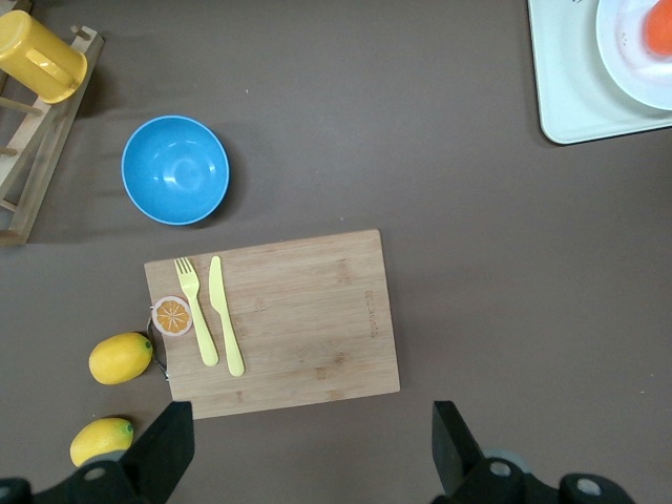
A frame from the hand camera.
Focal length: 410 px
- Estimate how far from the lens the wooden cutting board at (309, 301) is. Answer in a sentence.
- Along the camera's viewing axis, the wooden cutting board at (309, 301) is 567 mm out.
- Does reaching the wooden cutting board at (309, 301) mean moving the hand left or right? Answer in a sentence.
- Relative to the gripper, the wooden cutting board at (309, 301) is on the left.
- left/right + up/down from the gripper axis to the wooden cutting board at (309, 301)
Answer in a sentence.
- To center the wooden cutting board at (309, 301) on the tool axis, the gripper moves 32 mm left and 36 mm down.
